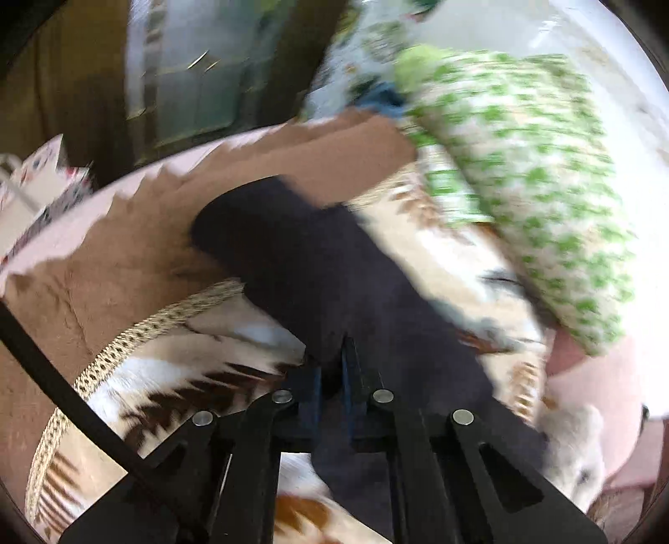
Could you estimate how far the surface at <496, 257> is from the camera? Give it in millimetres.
335

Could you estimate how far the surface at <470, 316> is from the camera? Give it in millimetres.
274

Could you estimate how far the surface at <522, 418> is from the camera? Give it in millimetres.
262

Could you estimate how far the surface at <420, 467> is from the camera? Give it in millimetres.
49

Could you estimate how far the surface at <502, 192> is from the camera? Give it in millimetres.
274

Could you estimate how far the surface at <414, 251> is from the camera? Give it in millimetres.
283

